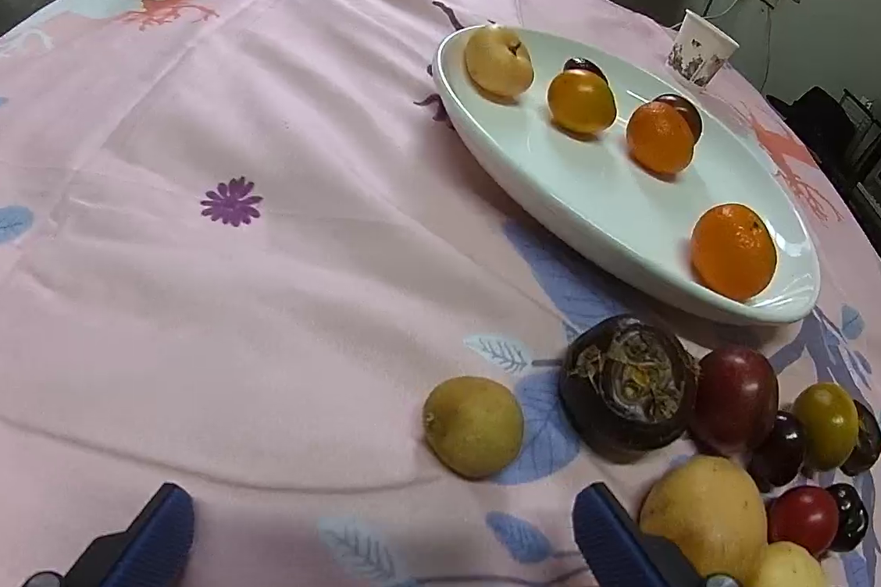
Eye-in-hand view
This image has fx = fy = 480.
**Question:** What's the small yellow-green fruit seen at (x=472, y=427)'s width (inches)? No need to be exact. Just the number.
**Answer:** 1

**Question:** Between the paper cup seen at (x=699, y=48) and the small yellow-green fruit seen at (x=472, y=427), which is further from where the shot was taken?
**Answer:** paper cup

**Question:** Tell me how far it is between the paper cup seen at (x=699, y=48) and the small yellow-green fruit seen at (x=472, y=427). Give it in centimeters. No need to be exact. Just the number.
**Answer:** 52

